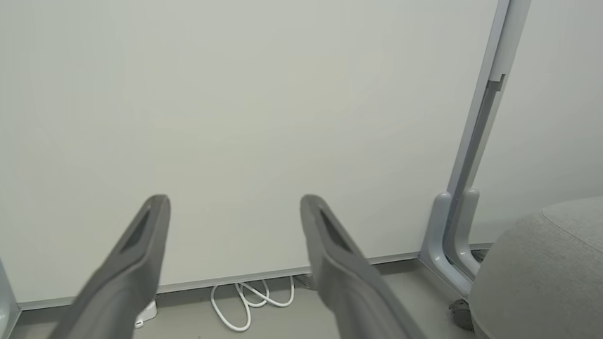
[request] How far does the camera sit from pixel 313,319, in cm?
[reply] 75.7
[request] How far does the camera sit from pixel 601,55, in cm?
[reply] 82.0
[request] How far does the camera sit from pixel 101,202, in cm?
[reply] 57.1
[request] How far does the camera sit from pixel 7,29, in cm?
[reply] 42.9
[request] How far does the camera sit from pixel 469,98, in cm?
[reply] 75.9
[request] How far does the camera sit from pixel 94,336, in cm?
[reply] 5.8
